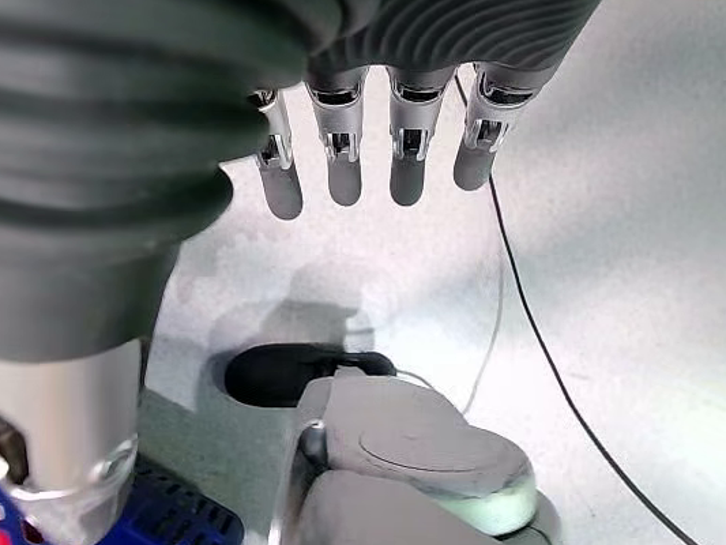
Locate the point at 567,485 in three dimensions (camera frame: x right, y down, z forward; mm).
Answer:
(245, 256, 501)

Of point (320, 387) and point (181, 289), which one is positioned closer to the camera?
point (320, 387)

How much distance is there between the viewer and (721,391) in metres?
0.52

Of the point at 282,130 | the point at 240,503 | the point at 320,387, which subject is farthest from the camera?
the point at 240,503

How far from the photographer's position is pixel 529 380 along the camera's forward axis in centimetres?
51.1

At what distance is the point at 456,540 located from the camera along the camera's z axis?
0.437 ft

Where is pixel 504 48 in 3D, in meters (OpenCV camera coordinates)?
(0.026, -0.041, 0.081)

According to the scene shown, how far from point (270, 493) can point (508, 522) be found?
1.301 ft

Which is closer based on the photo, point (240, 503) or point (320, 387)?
point (320, 387)

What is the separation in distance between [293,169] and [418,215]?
367 mm

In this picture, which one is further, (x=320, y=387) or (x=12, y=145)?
(x=320, y=387)

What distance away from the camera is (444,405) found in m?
0.23

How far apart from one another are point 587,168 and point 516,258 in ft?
0.46

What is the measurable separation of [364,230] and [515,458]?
1.220 feet

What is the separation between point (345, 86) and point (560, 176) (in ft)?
1.55

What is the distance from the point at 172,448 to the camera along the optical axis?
0.48 metres

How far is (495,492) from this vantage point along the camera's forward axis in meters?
0.16

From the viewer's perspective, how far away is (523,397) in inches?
20.05

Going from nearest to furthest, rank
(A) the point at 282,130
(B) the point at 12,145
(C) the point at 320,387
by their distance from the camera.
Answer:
(B) the point at 12,145, (A) the point at 282,130, (C) the point at 320,387

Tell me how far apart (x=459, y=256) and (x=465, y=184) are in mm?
351

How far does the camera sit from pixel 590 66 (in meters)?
0.54

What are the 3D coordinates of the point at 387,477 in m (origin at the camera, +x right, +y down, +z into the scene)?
(0.010, 0.084, 0.172)

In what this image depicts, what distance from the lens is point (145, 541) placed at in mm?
285
